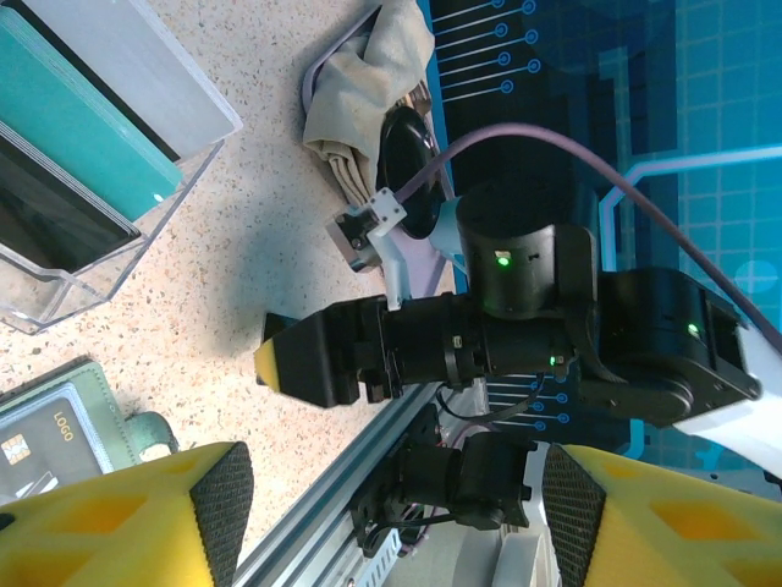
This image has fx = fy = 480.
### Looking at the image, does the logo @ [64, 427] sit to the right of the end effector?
nope

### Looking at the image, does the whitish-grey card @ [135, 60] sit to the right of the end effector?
nope

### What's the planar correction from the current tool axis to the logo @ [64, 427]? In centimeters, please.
It's 16.0 cm left and 8.7 cm down.

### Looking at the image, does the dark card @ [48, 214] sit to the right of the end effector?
nope

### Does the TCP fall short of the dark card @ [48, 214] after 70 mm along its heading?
yep

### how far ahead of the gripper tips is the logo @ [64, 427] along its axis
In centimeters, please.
Around 10.2 cm forward.

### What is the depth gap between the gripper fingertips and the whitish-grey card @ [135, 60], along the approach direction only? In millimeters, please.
Approximately 156 mm.

